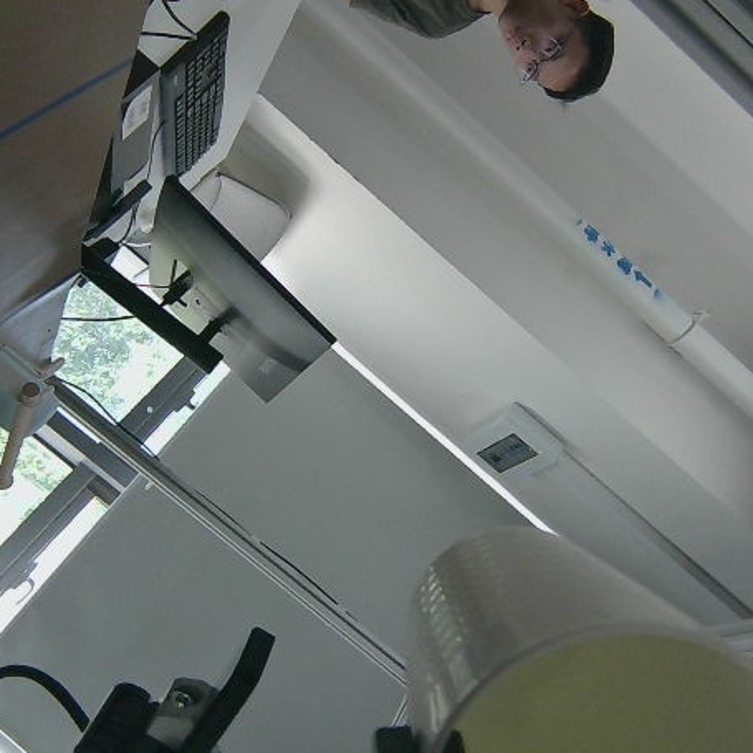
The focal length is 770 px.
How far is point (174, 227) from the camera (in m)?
1.11
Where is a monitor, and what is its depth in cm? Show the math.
Position in the image: (227, 298)
Opposite edges: (154, 228), (299, 373)
Apparent span = √((299 - 154)² + (373 - 228)²) = 205 px
True span ≈ 31.3 cm
Depth = focal length × true span / apparent span = 770 × 31.3 / 205 = 117.6 cm
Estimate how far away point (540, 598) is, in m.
0.18
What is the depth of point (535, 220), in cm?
256.0
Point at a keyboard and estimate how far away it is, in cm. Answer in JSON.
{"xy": [194, 73], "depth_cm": 119.2}
